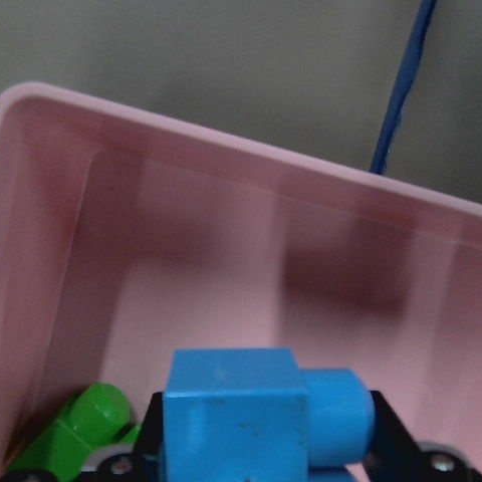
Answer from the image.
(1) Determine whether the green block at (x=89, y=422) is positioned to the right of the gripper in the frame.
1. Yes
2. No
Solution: 2
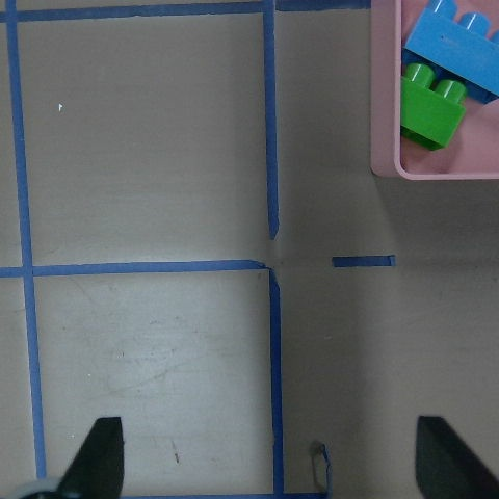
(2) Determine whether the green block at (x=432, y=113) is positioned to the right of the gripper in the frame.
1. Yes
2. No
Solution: 1
